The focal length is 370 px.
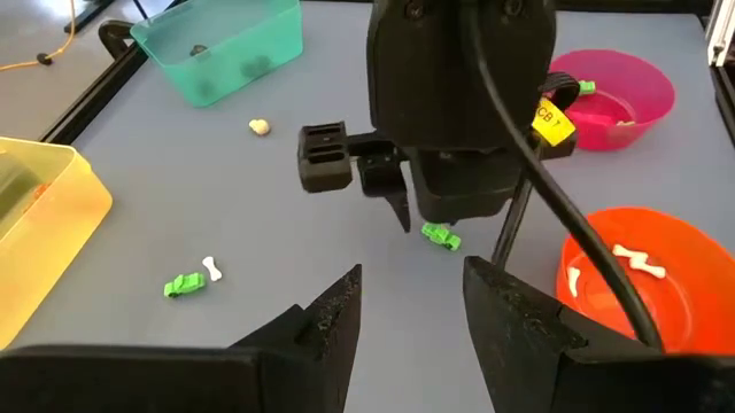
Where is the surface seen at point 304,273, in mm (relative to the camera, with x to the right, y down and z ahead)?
(-57, 55, 325)

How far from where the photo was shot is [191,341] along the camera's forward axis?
0.30 metres

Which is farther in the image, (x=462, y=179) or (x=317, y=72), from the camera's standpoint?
(x=317, y=72)

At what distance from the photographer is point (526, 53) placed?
0.395 ft

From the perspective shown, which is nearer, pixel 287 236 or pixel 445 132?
pixel 445 132

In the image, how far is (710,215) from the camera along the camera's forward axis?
32.4 centimetres

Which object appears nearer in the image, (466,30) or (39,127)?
(466,30)

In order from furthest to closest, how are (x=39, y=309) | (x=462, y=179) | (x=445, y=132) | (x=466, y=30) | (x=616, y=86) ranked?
(x=616, y=86), (x=39, y=309), (x=462, y=179), (x=445, y=132), (x=466, y=30)

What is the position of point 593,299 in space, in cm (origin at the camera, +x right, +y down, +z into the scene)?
(17.4, 7.0, 28.8)

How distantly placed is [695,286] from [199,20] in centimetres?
61.7

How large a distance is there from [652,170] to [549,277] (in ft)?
0.54

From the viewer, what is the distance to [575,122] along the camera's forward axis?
1.154ft

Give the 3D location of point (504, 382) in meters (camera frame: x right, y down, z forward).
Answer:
(0.028, 0.036, 0.078)

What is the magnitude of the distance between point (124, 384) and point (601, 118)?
0.46 m

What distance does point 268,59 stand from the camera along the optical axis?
0.48 metres

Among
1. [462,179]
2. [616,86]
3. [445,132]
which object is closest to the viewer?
[445,132]

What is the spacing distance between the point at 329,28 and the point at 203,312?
42.7 centimetres

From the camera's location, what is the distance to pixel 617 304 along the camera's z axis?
28.5cm

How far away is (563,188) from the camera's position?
351 mm

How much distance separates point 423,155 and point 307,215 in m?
0.20

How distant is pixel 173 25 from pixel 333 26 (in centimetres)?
21.4

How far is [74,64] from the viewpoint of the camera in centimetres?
209.1

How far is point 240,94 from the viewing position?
0.47m
